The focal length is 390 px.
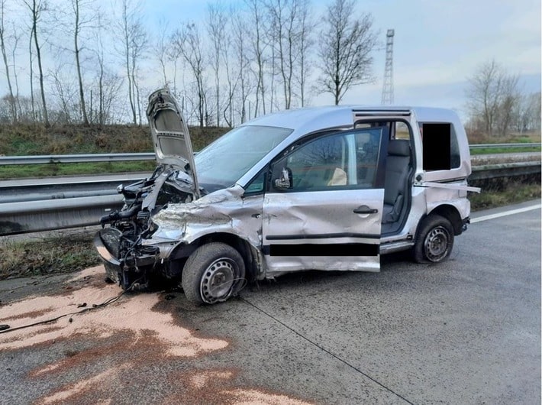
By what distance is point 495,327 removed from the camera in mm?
3527

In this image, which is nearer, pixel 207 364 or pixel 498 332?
pixel 207 364

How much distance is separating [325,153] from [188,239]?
161 centimetres

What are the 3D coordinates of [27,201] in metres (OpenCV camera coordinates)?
(-3.06, -0.01, 4.95)

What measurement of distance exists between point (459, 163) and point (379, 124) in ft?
4.61

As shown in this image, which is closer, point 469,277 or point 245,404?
point 245,404

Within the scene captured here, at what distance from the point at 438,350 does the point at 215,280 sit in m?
1.94

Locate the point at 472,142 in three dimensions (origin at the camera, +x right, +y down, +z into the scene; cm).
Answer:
(1737, -515, 3397)

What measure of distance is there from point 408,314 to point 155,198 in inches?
105

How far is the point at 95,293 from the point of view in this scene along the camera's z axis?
384 centimetres

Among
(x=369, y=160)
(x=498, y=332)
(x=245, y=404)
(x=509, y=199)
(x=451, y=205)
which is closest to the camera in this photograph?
(x=245, y=404)

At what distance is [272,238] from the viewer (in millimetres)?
3762

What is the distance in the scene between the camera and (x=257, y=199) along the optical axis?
3682mm

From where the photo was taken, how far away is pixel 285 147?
3818mm

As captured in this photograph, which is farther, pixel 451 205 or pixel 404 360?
pixel 451 205

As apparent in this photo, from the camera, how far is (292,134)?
154 inches

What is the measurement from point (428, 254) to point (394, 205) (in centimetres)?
77

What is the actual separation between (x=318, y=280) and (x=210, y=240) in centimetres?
143

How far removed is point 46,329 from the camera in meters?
3.17

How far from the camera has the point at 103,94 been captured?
832 inches

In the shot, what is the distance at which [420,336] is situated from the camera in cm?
331

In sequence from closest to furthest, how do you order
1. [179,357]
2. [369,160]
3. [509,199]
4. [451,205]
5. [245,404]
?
[245,404], [179,357], [369,160], [451,205], [509,199]

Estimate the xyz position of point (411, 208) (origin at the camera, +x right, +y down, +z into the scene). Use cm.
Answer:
(168, 8, 474)
